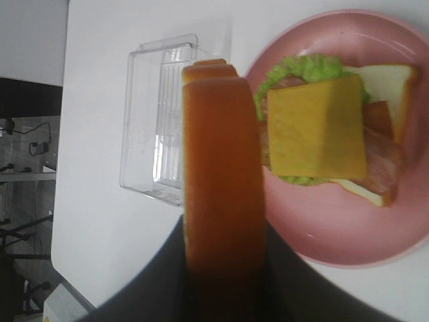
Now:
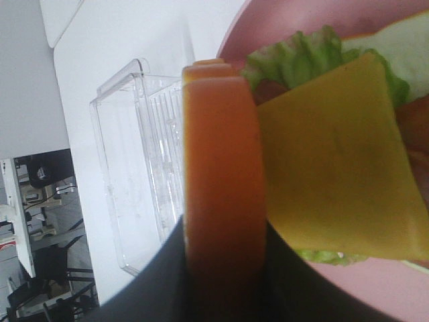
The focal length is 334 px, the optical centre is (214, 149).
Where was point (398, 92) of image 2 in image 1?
[364, 98]
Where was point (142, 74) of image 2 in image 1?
[196, 46]
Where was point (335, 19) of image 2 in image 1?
[339, 53]
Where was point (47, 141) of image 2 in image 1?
[45, 74]
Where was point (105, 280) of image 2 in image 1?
[71, 209]
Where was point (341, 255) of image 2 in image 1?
[310, 179]
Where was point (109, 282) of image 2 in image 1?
[76, 210]
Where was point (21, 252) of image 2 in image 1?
out of view
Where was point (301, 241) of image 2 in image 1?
[290, 169]
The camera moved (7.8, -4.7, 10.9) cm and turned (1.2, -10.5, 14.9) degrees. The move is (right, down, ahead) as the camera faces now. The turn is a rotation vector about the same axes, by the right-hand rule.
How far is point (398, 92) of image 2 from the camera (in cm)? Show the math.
Match in image 1: (364, 98)
Lens distortion: small
Without the rotation = (364, 98) rotated by (-1.2, 10.5, -14.9) degrees = (423, 51)
Parallax in y = 51 - 92 = -41 px
Pixels from centre = 51 - 149 = -98 px
Depth = (focal length * move down - pixels from centre * move ahead) / parallax = (334 * (-4.7) - (-98) * 10.9) / (-41) = (-1569.8 - (-1068.2)) / (-41) = -501.6 / (-41) = 12.2 cm
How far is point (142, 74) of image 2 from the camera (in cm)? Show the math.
Match in image 1: (196, 46)
Lens distortion: small
Without the rotation = (196, 46) rotated by (-1.2, 10.5, -14.9) degrees = (232, 54)
Parallax in x = 232 - 142 = 90 px
Pixels from centre = 232 - 214 = 18 px
Depth = (focal length * move right - pixels from centre * move ahead) / parallax = (334 * 7.8 - 18 * 10.9) / 90 = (2605.2 - 196.2) / 90 = 2409 / 90 = 26.8 cm
